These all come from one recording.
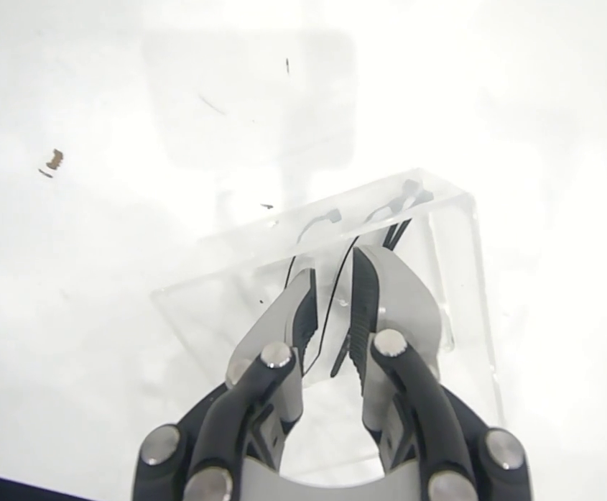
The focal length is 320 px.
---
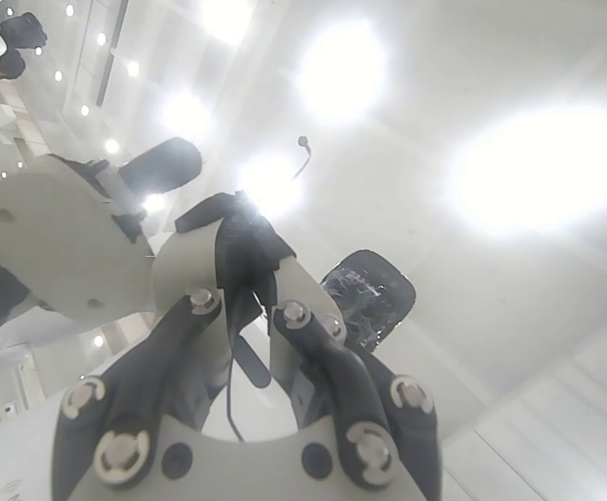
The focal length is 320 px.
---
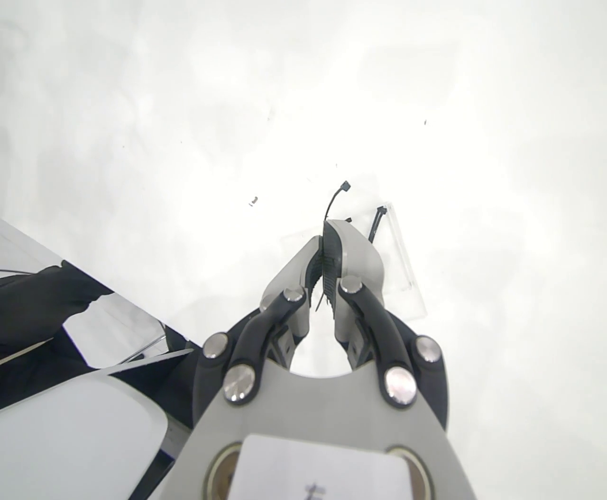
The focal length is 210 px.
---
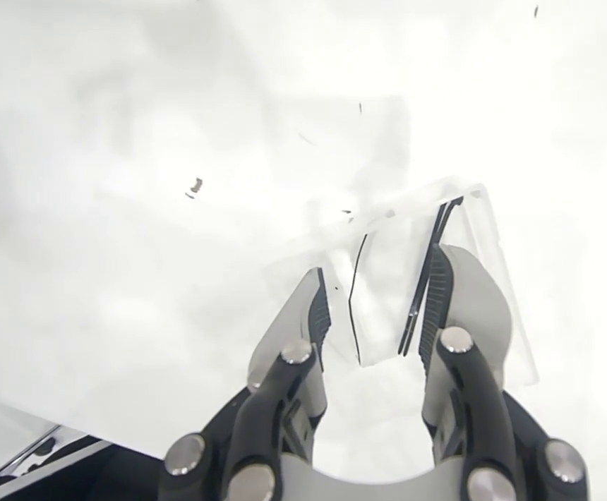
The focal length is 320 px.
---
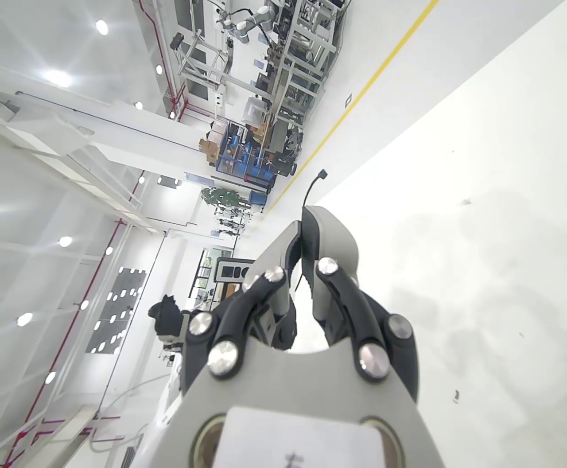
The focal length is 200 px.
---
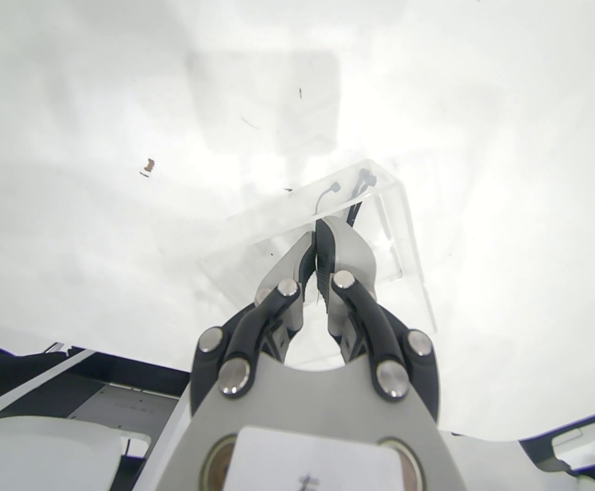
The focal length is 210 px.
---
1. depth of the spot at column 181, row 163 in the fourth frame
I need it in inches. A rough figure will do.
7 inches.
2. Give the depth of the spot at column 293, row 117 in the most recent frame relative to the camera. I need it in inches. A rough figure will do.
4 inches.
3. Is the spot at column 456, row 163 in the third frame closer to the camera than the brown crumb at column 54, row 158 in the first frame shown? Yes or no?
No.
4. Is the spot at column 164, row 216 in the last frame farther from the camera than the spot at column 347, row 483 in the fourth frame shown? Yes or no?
Yes.
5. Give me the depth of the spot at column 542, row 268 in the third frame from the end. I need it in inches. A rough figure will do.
5 inches.
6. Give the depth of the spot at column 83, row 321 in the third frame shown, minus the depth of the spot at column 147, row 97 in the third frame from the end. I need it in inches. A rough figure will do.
47 inches.
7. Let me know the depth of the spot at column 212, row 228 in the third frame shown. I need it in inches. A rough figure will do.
9 inches.
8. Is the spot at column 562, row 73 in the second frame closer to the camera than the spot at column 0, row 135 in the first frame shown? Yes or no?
No.
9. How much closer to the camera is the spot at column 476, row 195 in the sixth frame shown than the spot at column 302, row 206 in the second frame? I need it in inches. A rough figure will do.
167 inches.
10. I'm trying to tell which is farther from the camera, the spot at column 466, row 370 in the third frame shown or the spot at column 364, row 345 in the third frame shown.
The spot at column 466, row 370 in the third frame shown.
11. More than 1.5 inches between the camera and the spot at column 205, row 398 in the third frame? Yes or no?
Yes.
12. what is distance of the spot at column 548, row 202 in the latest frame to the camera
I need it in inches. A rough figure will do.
5 inches.
